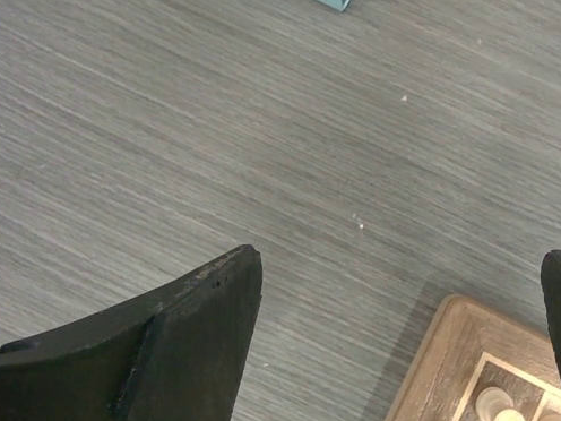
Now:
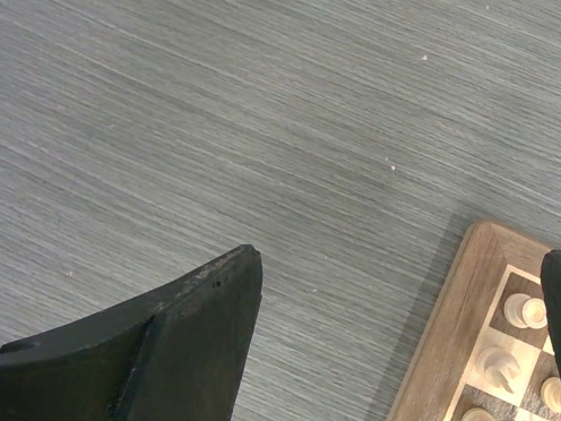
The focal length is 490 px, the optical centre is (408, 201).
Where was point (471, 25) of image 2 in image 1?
[459, 62]
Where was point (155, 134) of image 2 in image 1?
[92, 177]
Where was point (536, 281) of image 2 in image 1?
[515, 370]
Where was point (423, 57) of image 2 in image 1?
[403, 97]
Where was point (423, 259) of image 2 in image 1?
[390, 333]
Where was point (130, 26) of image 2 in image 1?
[69, 50]
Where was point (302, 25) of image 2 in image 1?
[266, 55]
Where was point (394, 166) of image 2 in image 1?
[362, 224]
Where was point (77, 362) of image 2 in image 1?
on the gripper
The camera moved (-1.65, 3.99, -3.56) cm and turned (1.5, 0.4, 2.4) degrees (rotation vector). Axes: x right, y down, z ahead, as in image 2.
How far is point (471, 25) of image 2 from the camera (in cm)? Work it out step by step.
Same point in image 1: (459, 62)
Lens distortion: small
Without the rotation = (459, 62) rotated by (-1.5, -0.4, -2.4) degrees = (450, 74)
Disparity in y = 74 − 25 = 49 px
Pixels from centre = 74 − 201 = -127 px
Depth = (focal length × move down − pixels from centre × move ahead) / disparity = (490 × 3.99 − (-127) × (-3.56)) / 49 = (1955.1 − 452.12) / 49 = 1502.98 / 49 = 30.7 cm
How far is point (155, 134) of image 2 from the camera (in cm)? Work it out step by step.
Same point in image 1: (92, 177)
Lens distortion: small
Without the rotation = (92, 177) rotated by (-1.5, -0.4, -2.4) degrees = (87, 203)
Disparity in y = 203 − 134 = 69 px
Pixels from centre = 203 − 201 = 2 px
Depth = (focal length × move down − pixels from centre × move ahead) / disparity = (490 × 3.99 − 2 × (-3.56)) / 69 = (1955.1 − (-7.12)) / 69 = 1962.22 / 69 = 28.4 cm
